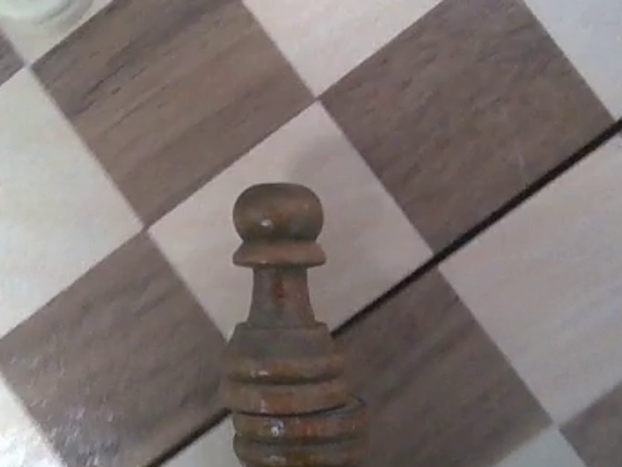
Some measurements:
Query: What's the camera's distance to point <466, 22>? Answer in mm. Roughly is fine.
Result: Along the camera's viewing axis, point <466, 22> is 102 mm out.
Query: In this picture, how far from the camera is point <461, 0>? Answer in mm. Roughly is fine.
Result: Seen from the camera, point <461, 0> lies at a depth of 102 mm.
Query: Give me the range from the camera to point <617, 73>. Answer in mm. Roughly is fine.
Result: The z-distance from the camera to point <617, 73> is 101 mm.
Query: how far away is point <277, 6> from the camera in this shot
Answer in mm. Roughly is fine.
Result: The camera depth at point <277, 6> is 103 mm.
